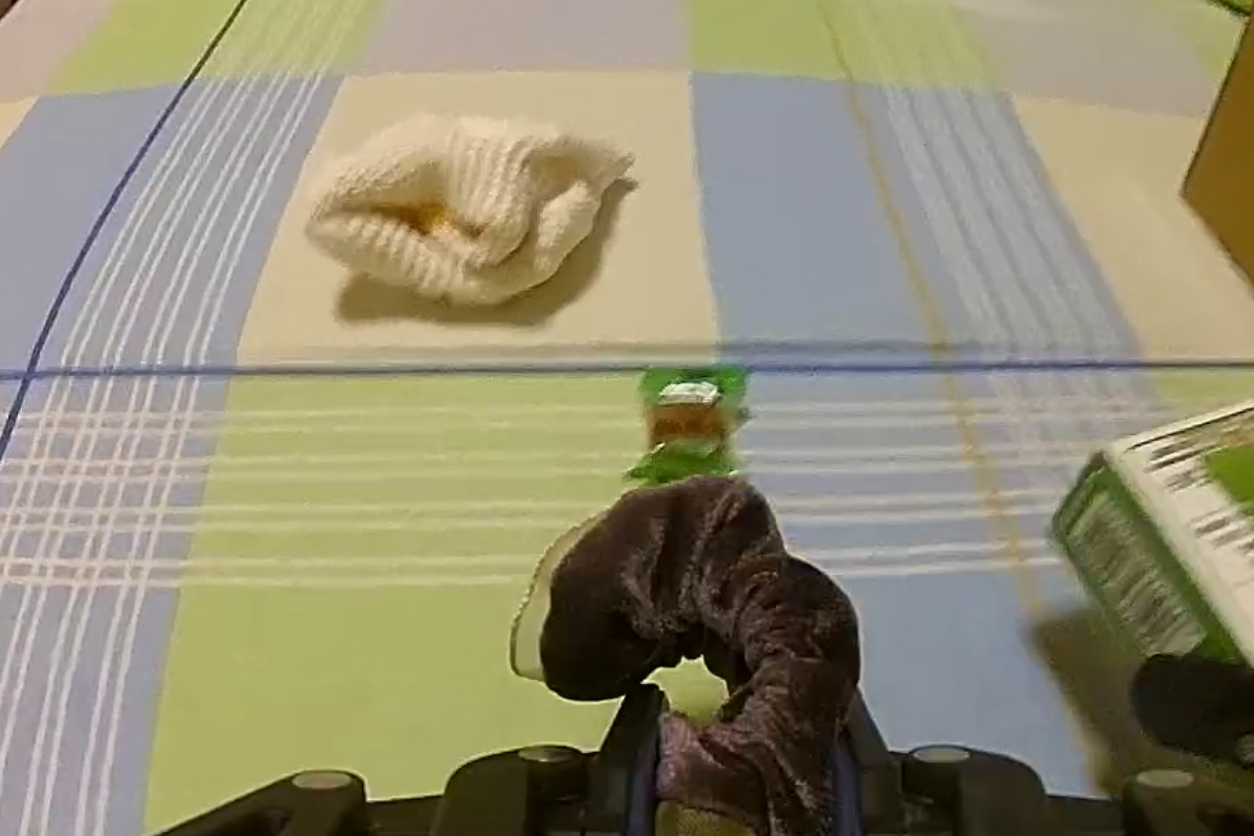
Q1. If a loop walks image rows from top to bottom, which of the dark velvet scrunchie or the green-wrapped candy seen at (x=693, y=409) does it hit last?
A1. The dark velvet scrunchie

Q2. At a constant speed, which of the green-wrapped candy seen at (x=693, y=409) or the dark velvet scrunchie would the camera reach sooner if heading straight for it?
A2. The dark velvet scrunchie

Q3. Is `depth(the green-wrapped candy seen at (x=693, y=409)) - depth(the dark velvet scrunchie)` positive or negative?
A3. Positive

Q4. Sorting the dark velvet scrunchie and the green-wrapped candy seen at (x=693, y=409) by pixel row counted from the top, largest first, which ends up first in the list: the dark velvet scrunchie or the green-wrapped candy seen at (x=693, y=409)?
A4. The dark velvet scrunchie

